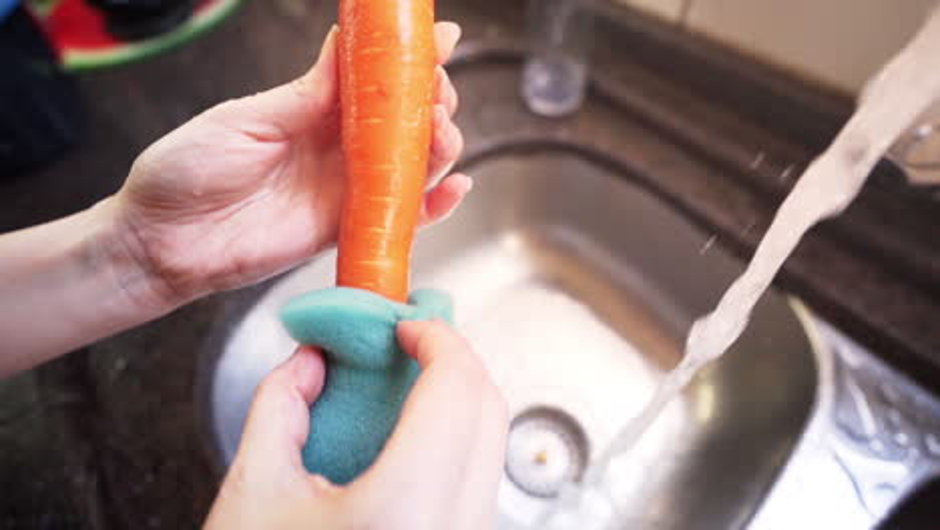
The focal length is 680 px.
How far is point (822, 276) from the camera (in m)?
0.457
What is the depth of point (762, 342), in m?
0.471
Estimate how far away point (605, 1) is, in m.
0.583
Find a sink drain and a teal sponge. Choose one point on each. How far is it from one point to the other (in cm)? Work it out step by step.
Sink drain: pixel (545, 450), depth ≈ 51.0 cm
Teal sponge: pixel (356, 372), depth ≈ 32.7 cm
Offset in the image plane ≈ 14.1 cm
Depth offset = 51.0 - 32.7 = 18.3 cm
Total distance = sqrt(offset in the image plane^2 + depth offset^2) = sqrt(14.1^2 + 18.3^2) = 23.1 cm
